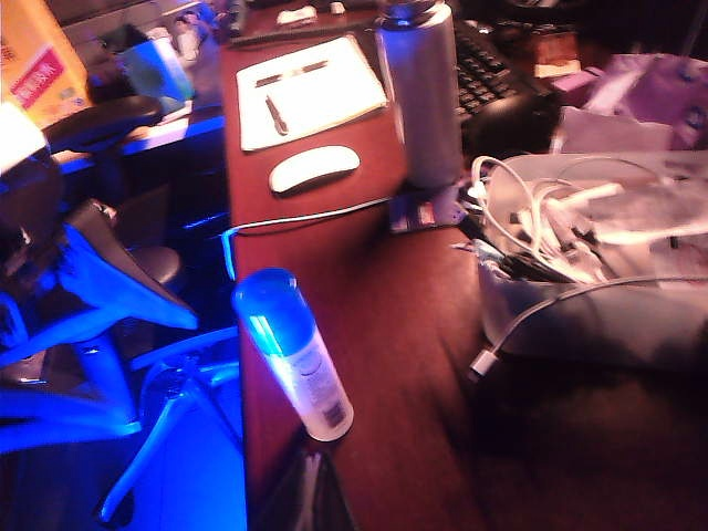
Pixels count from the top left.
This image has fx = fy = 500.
<question>Distance, the box at column 585, row 276 to the point at column 294, row 354?</question>
<answer>20.4 centimetres</answer>
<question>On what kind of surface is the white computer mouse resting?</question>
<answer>A reddish-brown desk.</answer>
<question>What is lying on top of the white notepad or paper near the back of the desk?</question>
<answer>A dark pen-like object is lying on top of it.</answer>
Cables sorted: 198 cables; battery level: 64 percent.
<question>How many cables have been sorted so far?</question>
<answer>A total of 198 cables have been sorted so far.</answer>
<question>Is it the spot at pixel column 42, row 426 or the box at column 585, row 276 that's farther from the camera?</question>
<answer>the box at column 585, row 276</answer>
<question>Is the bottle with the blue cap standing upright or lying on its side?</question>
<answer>The bottle with the blue cap is standing upright.</answer>
